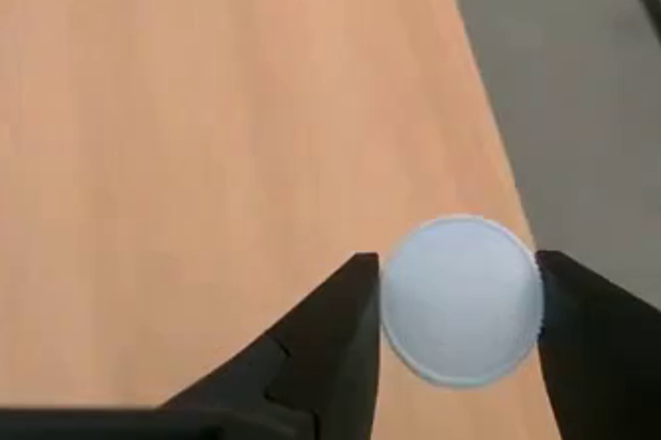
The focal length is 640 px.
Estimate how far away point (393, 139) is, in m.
0.232
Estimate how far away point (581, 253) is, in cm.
138.5
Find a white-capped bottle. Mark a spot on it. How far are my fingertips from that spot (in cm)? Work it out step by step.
Where the fingertips would meet: at (453, 276), depth ~ 10.9 cm
White-capped bottle: at (460, 300), depth ~ 9.7 cm
Forward = object depth - fingertip depth = 9.7 - 10.9 = -1.2 cm
Right of the fingertips ~ 0.0 cm
Down from the fingertips ~ 0.2 cm
Total distance = sqrt(forward**2 + right**2 + down**2) = sqrt((-1.2)**2 + 0.0**2 + 0.2**2) = 1.2 cm
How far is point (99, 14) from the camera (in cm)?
21.8
